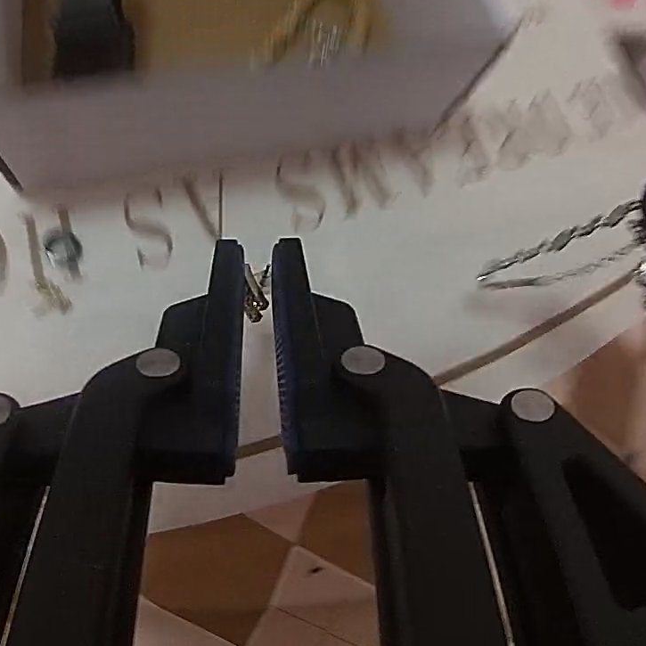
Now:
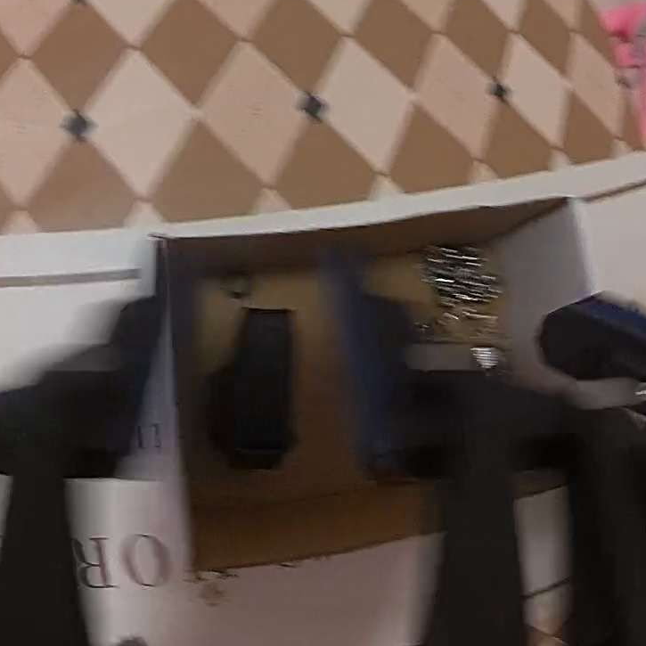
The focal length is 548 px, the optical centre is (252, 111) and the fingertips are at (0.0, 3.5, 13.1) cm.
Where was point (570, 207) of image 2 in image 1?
out of view
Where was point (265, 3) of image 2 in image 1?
out of view
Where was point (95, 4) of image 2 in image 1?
out of view
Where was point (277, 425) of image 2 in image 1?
[98, 0]
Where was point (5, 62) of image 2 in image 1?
out of view
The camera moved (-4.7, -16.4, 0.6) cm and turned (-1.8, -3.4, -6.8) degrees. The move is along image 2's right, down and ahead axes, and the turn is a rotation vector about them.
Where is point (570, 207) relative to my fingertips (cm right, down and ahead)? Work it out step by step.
In image 1: out of view, so can't triangulate
Depth by eye ~ 20.6 cm
Right of the camera ~ 13.8 cm
Down from the camera ~ 4.1 cm
Offset = (right, down, depth) - fingertips = (13.8, 4.1, 20.6) - (0.0, 3.5, 13.1) = (13.8, 0.6, 7.5) cm
Is that point where the fingertips would close? no
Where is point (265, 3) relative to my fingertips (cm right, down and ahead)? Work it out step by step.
In image 1: out of view, so can't triangulate
Depth by eye ~ 31.2 cm
Right of the camera ~ 0.8 cm
Down from the camera ~ -6.3 cm
Offset = (right, down, depth) - fingertips = (0.8, -6.3, 31.2) - (0.0, 3.5, 13.1) = (0.8, -9.8, 18.1) cm
Is that point where the fingertips would close? no
